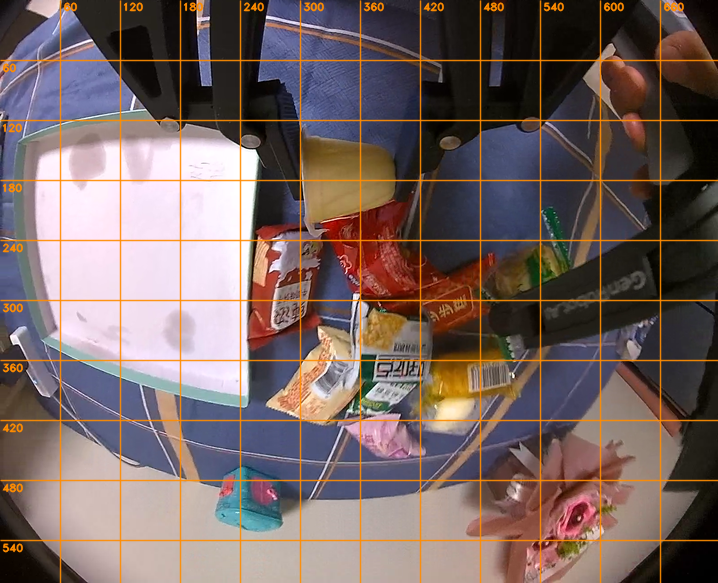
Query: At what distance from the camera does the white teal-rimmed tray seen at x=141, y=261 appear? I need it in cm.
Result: 18.1
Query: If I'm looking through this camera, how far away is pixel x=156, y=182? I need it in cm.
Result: 16.3
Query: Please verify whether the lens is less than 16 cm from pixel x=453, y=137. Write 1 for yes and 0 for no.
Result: 1
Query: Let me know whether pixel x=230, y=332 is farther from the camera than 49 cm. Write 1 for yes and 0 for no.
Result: 0
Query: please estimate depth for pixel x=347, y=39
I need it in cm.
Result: 14.7
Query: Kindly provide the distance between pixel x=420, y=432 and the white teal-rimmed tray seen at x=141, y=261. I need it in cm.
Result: 36.2
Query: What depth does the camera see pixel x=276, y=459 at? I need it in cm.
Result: 28.8
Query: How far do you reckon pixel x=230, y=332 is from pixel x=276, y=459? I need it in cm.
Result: 20.9
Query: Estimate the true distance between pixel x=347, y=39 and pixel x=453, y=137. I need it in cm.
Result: 14.7
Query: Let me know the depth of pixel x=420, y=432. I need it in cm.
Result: 30.2
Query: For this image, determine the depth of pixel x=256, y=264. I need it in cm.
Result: 17.1
